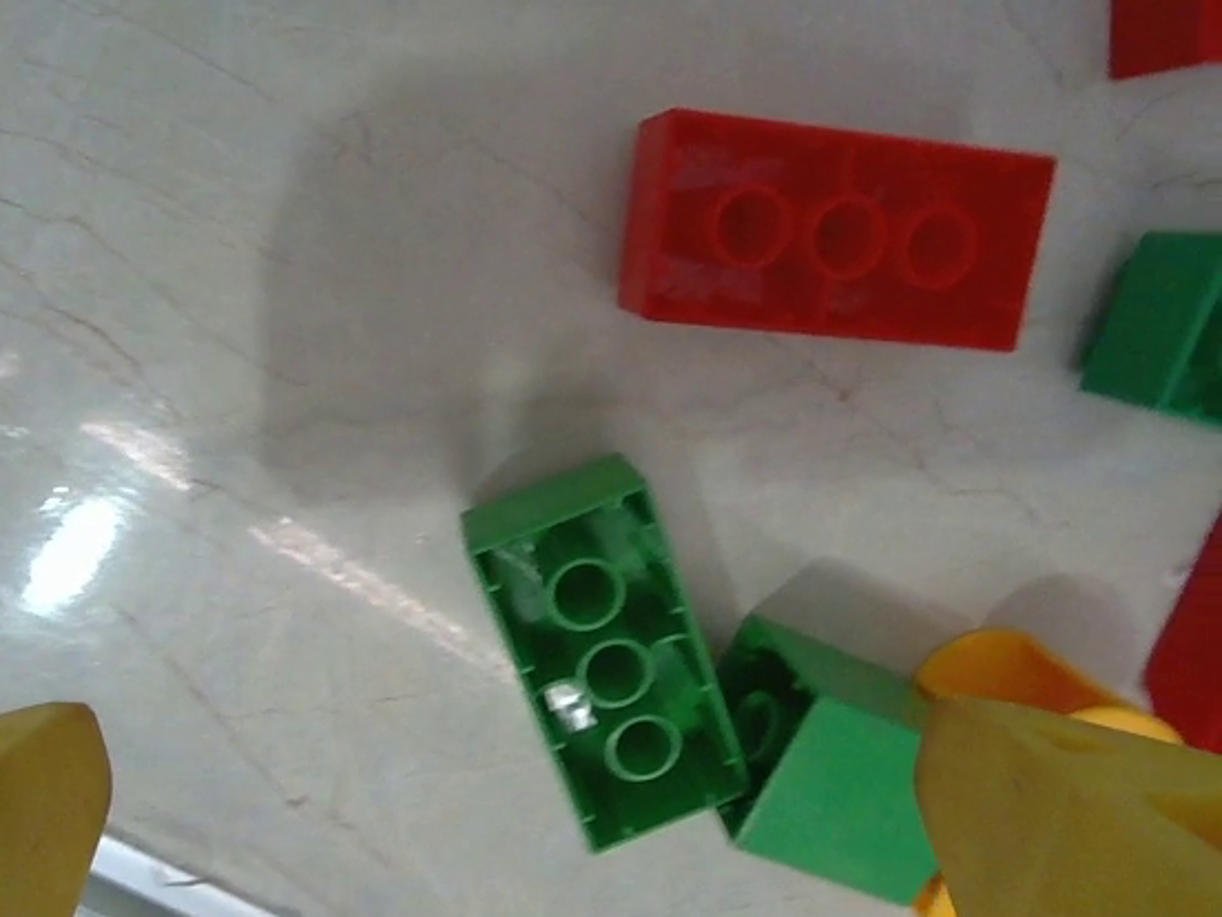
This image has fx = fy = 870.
> If the green brick at (826,720) were pushed directly away from the centre of the photo, which way would it move in the image, right or left?
right
> If this photo were flipped left to right, would the red lego at (771,227) appear to the left or right of the green lego at (570,554)?
left
> If you flipped this picture across its vertical axis, on which side of the green lego at (570,554) would the green brick at (826,720) be: left or right?
left
> Starting a slow downward pan at the top of the picture, which would a viewer see before the other: the green brick at (826,720) or the green lego at (570,554)?
the green lego
